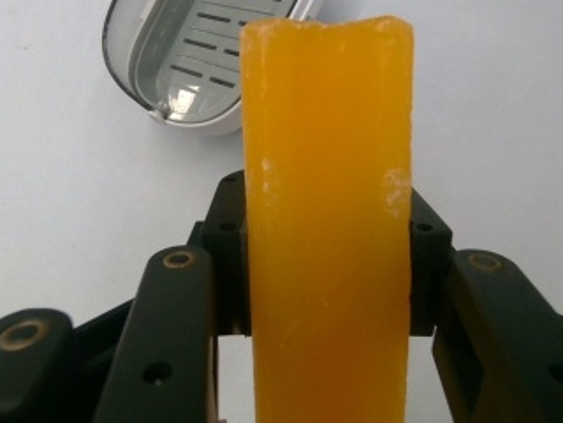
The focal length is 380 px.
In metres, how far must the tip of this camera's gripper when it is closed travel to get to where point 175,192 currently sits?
0.148

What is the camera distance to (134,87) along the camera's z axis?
20.0 cm

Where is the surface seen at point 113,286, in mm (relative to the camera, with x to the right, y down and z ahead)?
(-104, 46, 237)

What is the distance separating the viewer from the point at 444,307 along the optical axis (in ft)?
0.258

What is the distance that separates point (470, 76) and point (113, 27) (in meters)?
0.190

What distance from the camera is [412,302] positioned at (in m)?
0.083

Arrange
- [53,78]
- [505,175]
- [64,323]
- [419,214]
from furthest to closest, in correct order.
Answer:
[53,78]
[505,175]
[419,214]
[64,323]

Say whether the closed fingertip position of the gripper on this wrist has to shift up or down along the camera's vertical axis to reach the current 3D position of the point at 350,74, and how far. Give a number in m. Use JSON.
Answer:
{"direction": "up", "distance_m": 0.021}

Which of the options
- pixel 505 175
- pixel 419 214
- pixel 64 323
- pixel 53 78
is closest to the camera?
pixel 64 323

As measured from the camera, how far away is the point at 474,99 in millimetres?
210

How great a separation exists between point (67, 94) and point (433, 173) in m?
0.241

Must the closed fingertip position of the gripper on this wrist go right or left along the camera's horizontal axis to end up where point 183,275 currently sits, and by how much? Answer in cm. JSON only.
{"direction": "left", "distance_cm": 2.4}

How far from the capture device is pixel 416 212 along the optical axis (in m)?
0.087

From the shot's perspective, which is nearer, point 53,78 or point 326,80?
point 326,80

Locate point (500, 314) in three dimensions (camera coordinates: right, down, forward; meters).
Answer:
(0.035, 0.017, 0.060)

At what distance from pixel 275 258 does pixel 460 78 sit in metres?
0.190

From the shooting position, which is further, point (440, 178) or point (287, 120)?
point (440, 178)

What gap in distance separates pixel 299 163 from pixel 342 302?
29mm

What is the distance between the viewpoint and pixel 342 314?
0.076m

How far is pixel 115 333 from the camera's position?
0.234 feet

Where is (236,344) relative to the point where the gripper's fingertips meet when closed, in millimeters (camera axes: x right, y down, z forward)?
(-31, 81, 112)

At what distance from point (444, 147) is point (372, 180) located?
0.518 feet

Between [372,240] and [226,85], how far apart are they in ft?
0.493

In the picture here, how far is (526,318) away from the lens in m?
0.060

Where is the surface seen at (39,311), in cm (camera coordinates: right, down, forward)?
(-4.0, 1.7, 6.4)

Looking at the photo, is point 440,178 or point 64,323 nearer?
point 64,323

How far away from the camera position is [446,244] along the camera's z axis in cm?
7.9
